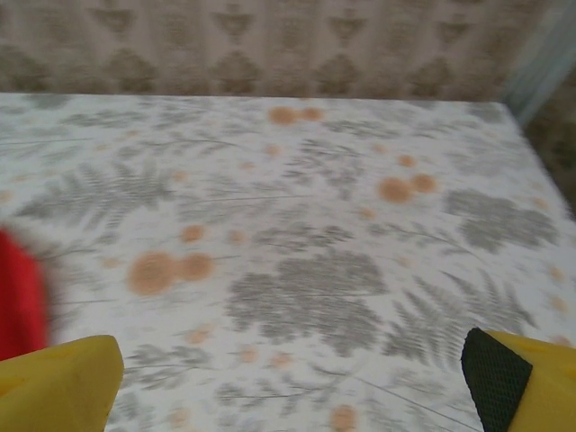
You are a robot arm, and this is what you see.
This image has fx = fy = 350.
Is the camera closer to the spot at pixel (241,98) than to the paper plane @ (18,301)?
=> Nope
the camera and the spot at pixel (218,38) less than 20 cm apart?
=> Nope
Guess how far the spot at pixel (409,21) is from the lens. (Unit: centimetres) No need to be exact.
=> About 44 cm
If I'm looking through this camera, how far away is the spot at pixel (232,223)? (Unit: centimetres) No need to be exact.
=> About 38 cm
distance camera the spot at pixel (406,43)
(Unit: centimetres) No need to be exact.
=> About 47 cm
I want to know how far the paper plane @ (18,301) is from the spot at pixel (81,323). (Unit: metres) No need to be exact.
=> About 0.05 m
